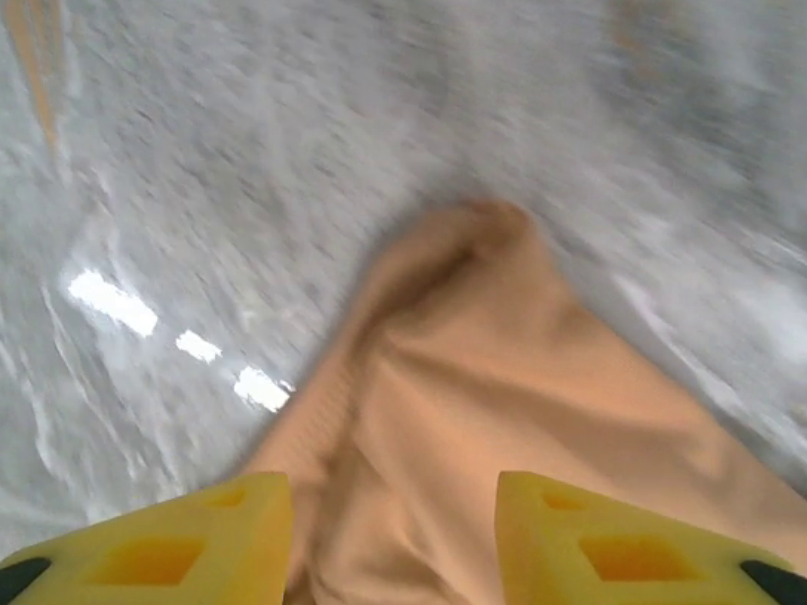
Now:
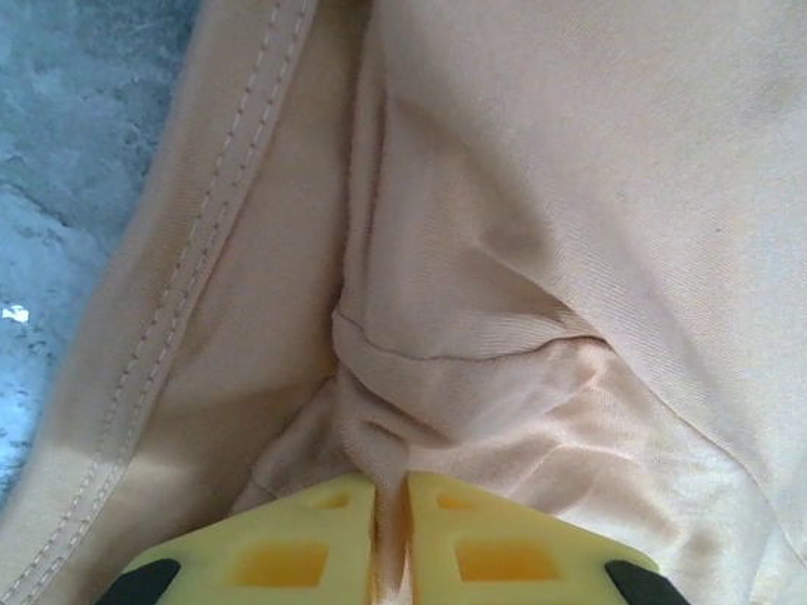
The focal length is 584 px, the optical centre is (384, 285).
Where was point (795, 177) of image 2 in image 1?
out of view
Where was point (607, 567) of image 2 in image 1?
on the gripper
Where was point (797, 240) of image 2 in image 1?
out of view
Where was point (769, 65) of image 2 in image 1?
out of view
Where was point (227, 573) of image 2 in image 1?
on the gripper
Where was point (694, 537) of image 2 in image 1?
out of view
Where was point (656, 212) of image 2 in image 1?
out of view
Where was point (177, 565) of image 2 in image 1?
on the gripper
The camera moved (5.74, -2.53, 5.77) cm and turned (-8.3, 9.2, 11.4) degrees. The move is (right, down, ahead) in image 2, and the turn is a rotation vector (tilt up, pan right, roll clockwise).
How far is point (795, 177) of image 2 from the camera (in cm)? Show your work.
Same point in image 1: out of view, so can't triangulate
Estimated depth ≈ 10.9 cm
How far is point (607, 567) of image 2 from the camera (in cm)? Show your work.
Same point in image 1: it moves with the camera, so can't triangulate
Estimated depth ≈ 6.1 cm
